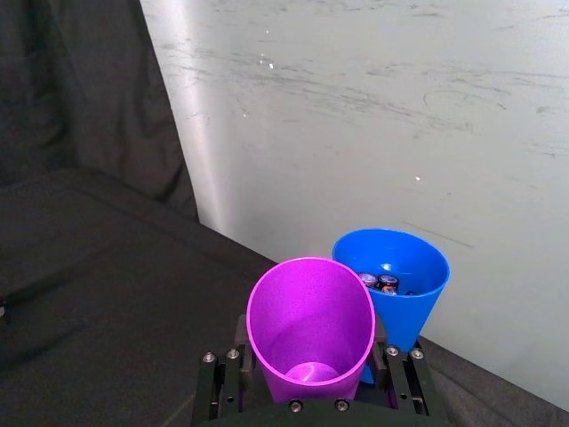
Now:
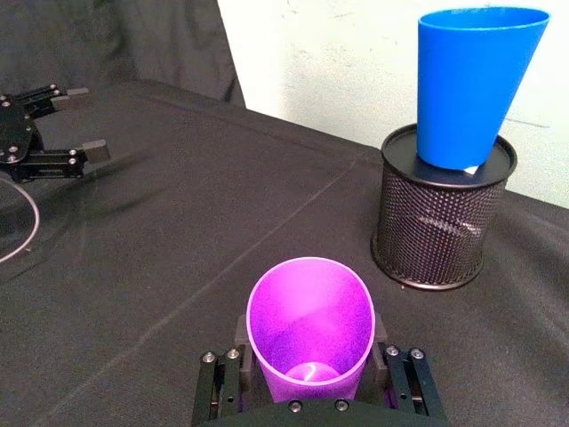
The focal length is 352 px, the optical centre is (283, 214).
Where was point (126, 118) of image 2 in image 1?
[57, 219]
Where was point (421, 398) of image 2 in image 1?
on the gripper
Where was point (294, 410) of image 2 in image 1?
on the gripper
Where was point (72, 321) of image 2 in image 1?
out of view
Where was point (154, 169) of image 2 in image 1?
[77, 296]
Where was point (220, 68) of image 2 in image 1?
[167, 155]
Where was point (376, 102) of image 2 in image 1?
[321, 201]
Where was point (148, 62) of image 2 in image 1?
[91, 148]
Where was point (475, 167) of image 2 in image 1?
hidden
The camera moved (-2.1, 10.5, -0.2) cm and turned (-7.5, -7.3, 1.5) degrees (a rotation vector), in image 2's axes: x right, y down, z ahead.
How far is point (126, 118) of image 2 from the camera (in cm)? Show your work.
Match in image 1: (57, 219)
Lens distortion: small
Without the rotation = (57, 219) rotated by (7.5, 7.3, -1.5) degrees = (114, 179)
Parallax in y = 179 - 118 = 61 px
Pixels from centre = 179 - 214 = -35 px
Depth = (focal length · move down - pixels from centre · move ahead) / parallax = (352 · 10.5 - (-35) · (-0.2)) / 61 = (3696 - 7) / 61 = 3689 / 61 = 60.5 cm
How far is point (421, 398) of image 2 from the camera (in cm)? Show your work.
Match in image 1: it moves with the camera, so can't triangulate
Depth ≈ 12.2 cm
